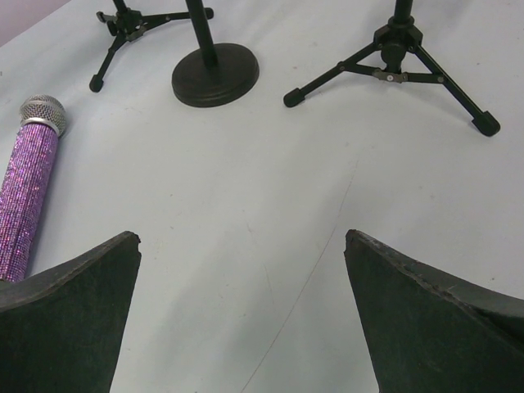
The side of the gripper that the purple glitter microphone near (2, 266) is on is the left.
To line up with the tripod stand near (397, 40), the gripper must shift right.
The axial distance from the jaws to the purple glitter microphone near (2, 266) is 0.06 metres.
